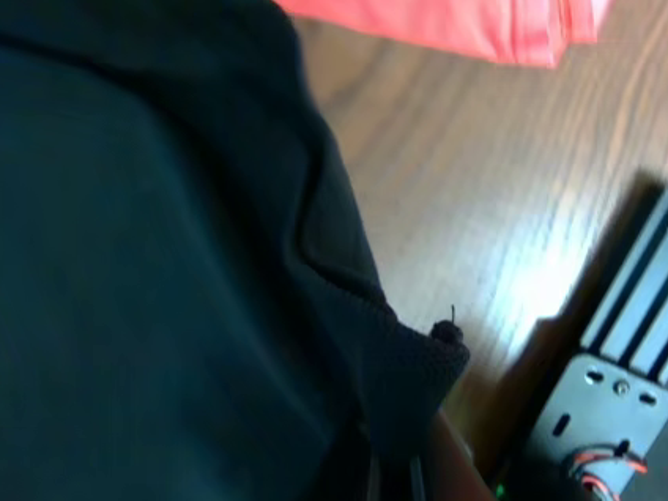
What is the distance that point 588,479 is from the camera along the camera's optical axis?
269 mm

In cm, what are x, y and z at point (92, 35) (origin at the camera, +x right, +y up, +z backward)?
(-11.5, 10.3, -25.6)

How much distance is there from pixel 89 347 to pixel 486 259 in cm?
22.7

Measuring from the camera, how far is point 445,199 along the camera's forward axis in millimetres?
290

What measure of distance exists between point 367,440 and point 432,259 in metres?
0.229

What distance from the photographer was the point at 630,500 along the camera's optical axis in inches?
10.33

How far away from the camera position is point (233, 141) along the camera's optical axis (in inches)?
10.29

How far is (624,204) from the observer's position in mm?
278

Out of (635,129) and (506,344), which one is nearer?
(635,129)

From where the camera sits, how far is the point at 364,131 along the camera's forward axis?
0.287 m

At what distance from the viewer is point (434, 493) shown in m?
0.062

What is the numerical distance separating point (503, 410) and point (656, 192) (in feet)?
0.523

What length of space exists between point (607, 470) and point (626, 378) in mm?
56

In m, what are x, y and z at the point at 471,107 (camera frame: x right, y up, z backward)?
(0.077, 0.080, -0.277)

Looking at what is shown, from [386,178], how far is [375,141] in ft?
0.073

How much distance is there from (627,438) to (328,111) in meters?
0.253

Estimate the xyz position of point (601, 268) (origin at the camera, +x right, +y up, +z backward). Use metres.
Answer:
(0.159, -0.011, -0.288)

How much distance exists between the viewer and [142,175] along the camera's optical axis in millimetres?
264

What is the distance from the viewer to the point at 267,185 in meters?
0.261
